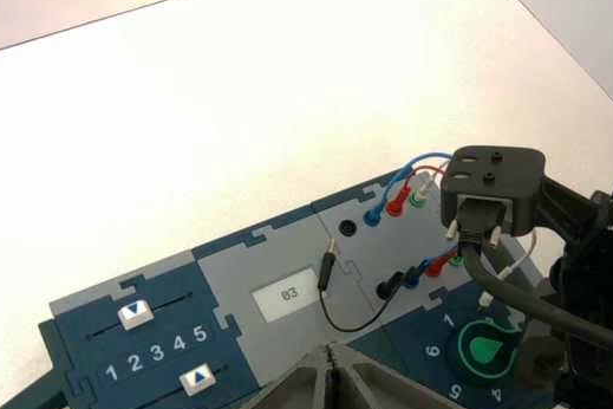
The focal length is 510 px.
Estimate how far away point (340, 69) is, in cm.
57.0
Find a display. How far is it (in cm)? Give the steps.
Pixel: (286, 294)
Opposite edges: (258, 308), (316, 283)
Size in pixels = sqrt((316 - 258)^2 + (308 - 283)^2) = 63 px
True size: about 4.6 cm
Distance from the camera = focal length * true size / size in pixels = 510 * 4.6 / 63 = 37.2 cm
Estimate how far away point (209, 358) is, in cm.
33.9
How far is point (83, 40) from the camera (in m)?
0.514
